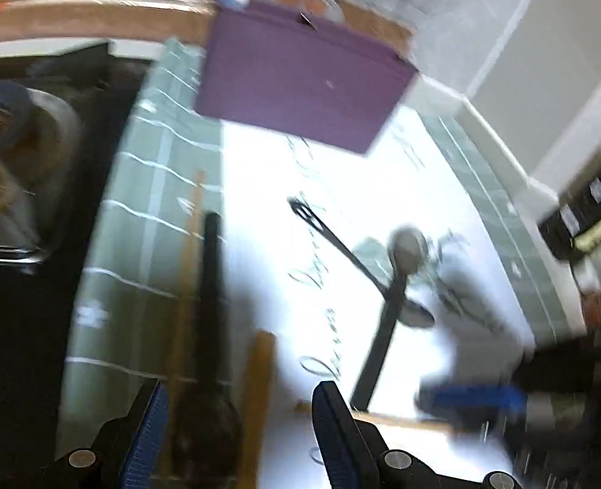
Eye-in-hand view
I want to know how far the thin wooden stick located at (184, 270) is from the camera. In inches, please. A rough figure will do. 8 in.
Which is more close to camera, the purple board located at (297, 72) or the white printed mat located at (279, 246)? The white printed mat.
Along the viewing direction, how far away is pixel (514, 104), in inches? A rough figure will do. 18 in.
